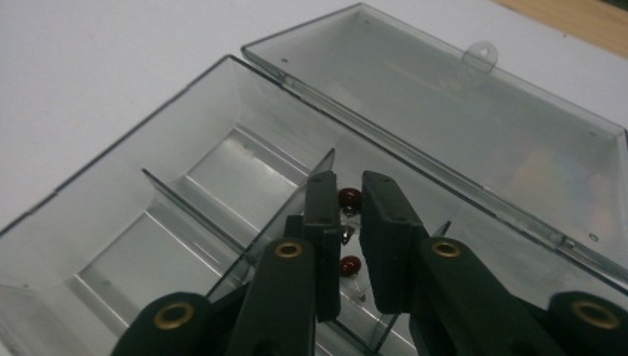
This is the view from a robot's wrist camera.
Point to the lid. Answer in JSON.
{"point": [458, 126]}
